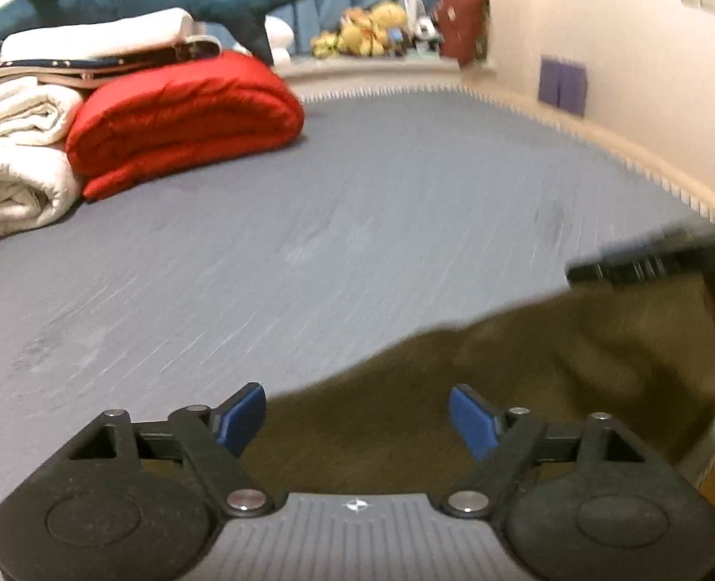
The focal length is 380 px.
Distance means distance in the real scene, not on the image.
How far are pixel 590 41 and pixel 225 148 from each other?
1469mm

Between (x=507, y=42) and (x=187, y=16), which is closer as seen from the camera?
(x=187, y=16)

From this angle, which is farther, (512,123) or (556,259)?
(512,123)

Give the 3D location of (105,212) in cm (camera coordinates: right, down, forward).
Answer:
(-50.8, -16.1, 63.1)

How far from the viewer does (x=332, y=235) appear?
501 mm

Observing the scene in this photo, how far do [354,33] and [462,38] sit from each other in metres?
0.477

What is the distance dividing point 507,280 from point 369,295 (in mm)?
162

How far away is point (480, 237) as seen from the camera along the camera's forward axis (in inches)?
19.20

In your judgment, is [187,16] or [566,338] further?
[187,16]

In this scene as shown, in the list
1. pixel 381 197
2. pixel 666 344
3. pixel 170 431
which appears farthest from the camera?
pixel 381 197

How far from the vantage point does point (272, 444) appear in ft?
0.837

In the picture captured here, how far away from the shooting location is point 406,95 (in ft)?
4.471

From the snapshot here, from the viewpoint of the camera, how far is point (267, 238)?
0.499 meters

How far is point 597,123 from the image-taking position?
1211mm

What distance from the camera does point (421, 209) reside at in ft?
1.821

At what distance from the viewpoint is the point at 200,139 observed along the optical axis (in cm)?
77.9

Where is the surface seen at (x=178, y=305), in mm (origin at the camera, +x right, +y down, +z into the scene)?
(-204, 15, 396)

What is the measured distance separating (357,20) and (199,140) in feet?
3.806

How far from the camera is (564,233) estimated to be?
0.499 m

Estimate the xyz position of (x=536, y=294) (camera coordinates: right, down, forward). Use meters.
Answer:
(0.202, 0.003, 0.393)

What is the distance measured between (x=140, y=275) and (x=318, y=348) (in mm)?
285

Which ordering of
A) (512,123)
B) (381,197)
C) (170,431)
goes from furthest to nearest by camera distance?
(512,123)
(381,197)
(170,431)

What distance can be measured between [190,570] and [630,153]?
46.82 inches
